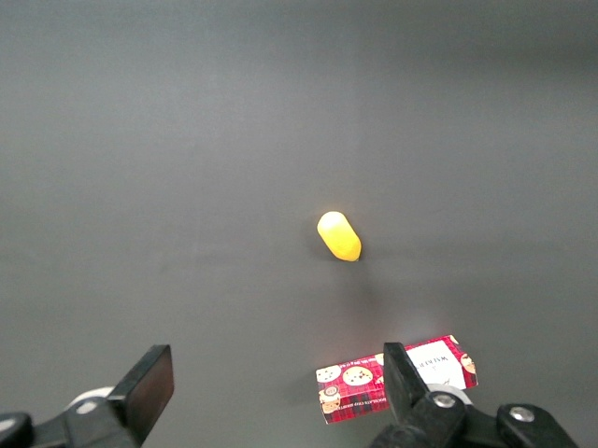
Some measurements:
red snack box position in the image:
(x=359, y=388)
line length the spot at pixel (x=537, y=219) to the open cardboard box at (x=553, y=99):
Not in the image
